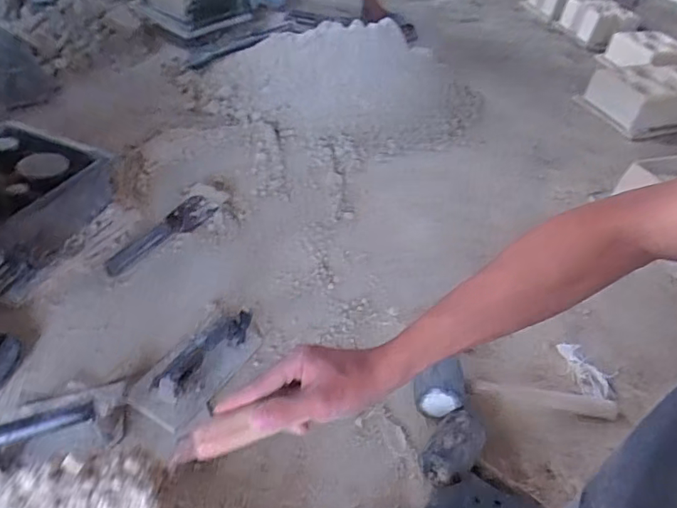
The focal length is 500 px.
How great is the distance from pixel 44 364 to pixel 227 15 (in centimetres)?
112.3

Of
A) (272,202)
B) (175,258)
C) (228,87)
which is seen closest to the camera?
(175,258)

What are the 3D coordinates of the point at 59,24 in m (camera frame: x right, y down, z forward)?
(-0.736, -0.606, 1.313)

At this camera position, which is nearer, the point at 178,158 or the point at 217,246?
the point at 217,246

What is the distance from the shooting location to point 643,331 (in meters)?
0.86

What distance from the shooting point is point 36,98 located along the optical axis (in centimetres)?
113.4

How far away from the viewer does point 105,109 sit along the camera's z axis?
3.870ft

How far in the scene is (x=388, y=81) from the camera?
1.25 m

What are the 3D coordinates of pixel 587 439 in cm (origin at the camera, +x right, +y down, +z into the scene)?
(34.5, 25.6, 70.3)

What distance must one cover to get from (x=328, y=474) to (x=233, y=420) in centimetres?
25.0

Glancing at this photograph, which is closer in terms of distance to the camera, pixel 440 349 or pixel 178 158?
pixel 440 349

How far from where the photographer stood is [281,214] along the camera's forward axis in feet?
3.17

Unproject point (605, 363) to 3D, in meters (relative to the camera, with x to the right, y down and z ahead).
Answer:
(0.429, 0.176, 0.814)

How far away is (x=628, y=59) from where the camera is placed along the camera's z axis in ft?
6.63

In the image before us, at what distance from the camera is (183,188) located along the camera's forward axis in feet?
3.27

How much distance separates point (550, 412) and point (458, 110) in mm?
893

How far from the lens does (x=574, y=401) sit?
2.438ft

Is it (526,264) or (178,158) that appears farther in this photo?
(178,158)

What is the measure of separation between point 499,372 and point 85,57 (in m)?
1.24

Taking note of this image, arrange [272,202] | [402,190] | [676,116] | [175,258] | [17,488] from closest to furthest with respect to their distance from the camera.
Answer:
[17,488]
[175,258]
[272,202]
[402,190]
[676,116]

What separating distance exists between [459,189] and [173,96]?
72.6 cm

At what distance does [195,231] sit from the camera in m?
0.90

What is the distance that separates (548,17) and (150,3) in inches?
76.17
